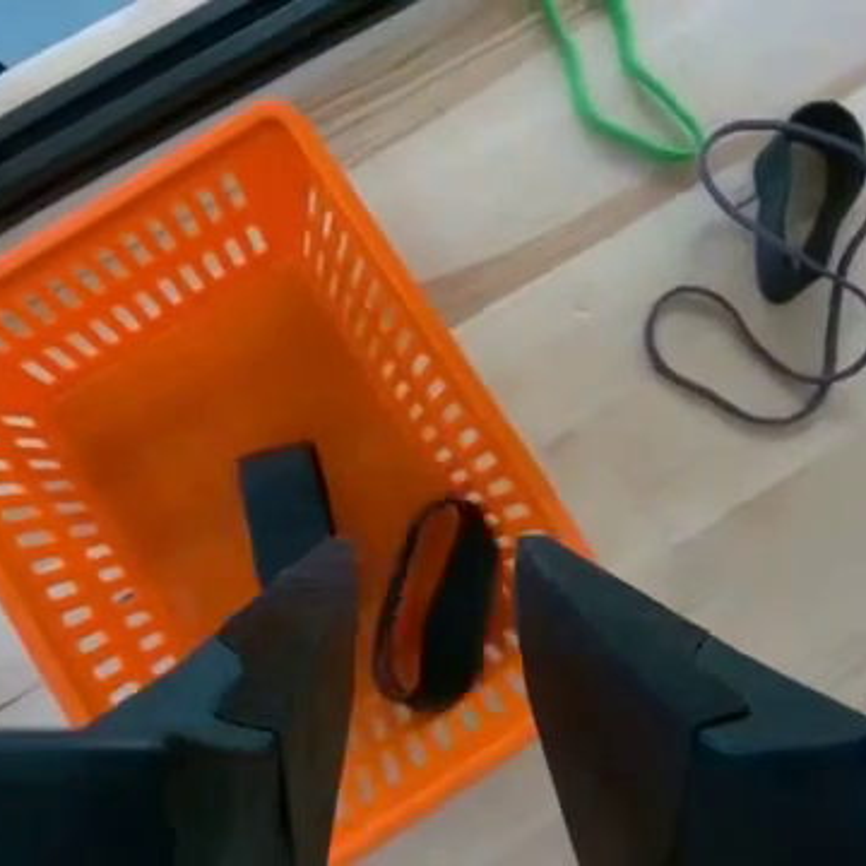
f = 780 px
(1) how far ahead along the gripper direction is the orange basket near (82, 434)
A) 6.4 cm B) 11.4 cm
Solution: B) 11.4 cm
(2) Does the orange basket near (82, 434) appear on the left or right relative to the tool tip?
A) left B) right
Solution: A) left
